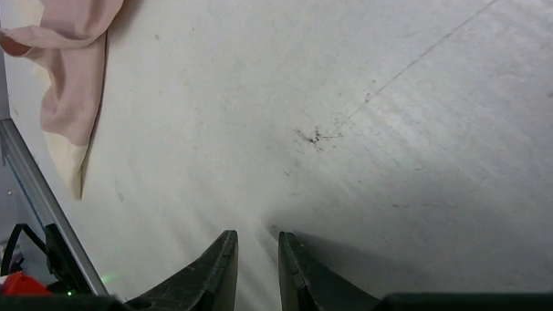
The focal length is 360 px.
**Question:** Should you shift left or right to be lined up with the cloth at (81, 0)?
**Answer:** For the cloth at (81, 0), it's left.

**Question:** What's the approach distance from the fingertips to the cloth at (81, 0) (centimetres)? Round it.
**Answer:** 13 cm along the approach axis.

